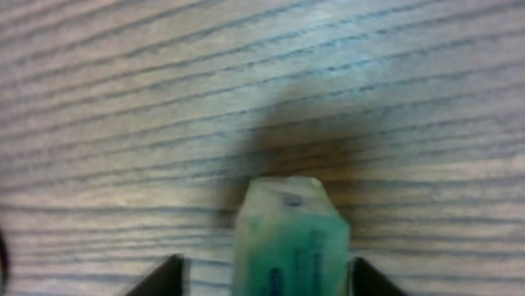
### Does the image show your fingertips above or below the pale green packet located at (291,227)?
below

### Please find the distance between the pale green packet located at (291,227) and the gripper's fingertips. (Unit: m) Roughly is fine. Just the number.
0.03

